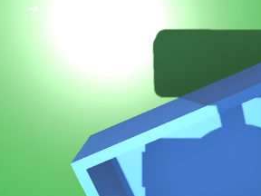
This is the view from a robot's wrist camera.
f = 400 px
Prompt: For point x=124, y=78 and point x=226, y=96, whose distance to the camera is larger?
A) point x=124, y=78
B) point x=226, y=96
Response: A

Prompt: What's the distance to the bin at x=234, y=180 from the camera position?
A) 267 mm
B) 1255 mm
C) 123 mm
D) 579 mm
Response: A

Prompt: Tell me how far it is between point x=60, y=171 and the bin at x=234, y=180.
A) 120 mm
B) 69 mm
Response: A

Prompt: Between point x=139, y=122 and point x=60, y=171, what's closest to the camera?
A) point x=139, y=122
B) point x=60, y=171
Response: A

Prompt: From this vantage point, how far off is point x=246, y=147?
A) 264 mm
B) 163 mm
Response: A

Prompt: distance from camera to point x=223, y=70?
A) 452 mm
B) 261 mm
Response: B

